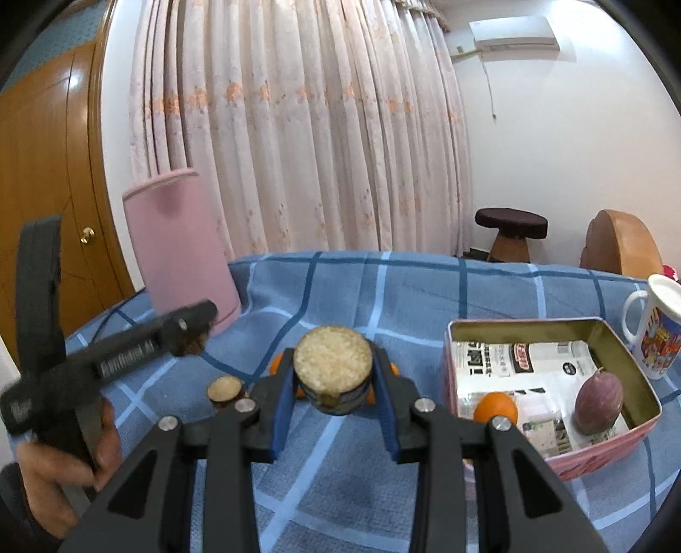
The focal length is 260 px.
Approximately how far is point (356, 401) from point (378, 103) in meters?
1.645

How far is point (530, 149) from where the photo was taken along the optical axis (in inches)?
59.76

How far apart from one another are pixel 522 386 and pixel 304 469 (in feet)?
0.668

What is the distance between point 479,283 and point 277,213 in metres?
1.013

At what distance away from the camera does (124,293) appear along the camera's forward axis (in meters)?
0.846

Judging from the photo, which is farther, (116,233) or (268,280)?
(116,233)

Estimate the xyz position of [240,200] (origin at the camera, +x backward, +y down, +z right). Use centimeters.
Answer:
(-100.2, -37.9, -38.6)

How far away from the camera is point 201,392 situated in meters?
0.235

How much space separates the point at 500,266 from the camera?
291mm

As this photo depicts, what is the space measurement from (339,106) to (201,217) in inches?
47.72

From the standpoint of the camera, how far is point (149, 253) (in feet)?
0.896

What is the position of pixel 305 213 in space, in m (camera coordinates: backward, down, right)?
(-1.230, -0.378, -0.129)

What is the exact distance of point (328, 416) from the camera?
202mm

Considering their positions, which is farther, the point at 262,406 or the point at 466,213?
the point at 466,213

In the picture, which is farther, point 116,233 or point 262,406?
point 116,233

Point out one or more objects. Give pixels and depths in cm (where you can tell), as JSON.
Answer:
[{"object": "tall pink cylinder", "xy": [183, 247], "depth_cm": 28.9}, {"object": "purple fruit", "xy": [598, 400]}, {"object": "stool", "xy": [511, 228], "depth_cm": 153.9}, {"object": "pink tin", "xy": [634, 426]}, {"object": "white mug", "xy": [658, 332]}]

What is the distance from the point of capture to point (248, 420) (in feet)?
0.237

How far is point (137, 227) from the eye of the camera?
25.8cm
